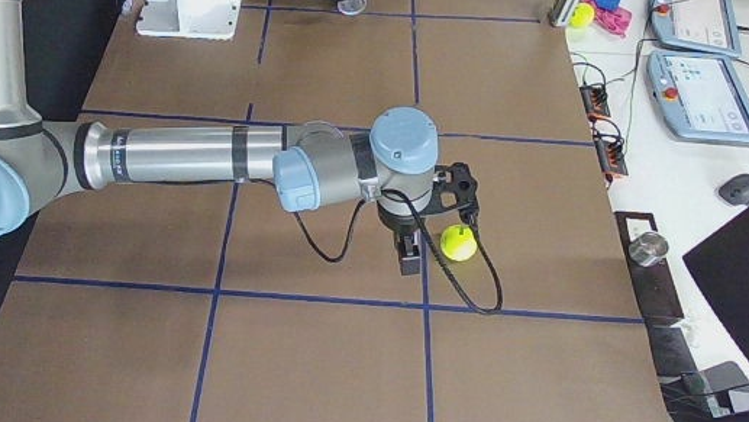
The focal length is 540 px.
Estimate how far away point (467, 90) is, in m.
1.310
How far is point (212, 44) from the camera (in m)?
1.398
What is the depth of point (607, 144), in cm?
129.4
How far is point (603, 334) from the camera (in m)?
0.975
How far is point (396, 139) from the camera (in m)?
0.592
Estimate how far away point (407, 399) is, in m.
0.914
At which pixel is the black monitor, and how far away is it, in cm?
(739, 266), 88.2 cm
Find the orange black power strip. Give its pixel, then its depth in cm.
(610, 150), 128.6 cm
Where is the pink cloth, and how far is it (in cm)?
(617, 21), 157.1 cm
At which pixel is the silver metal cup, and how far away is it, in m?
(646, 248), 1.078 m
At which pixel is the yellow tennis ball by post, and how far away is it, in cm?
(583, 15), 154.7 cm
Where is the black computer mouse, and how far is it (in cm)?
(743, 187), 125.1 cm
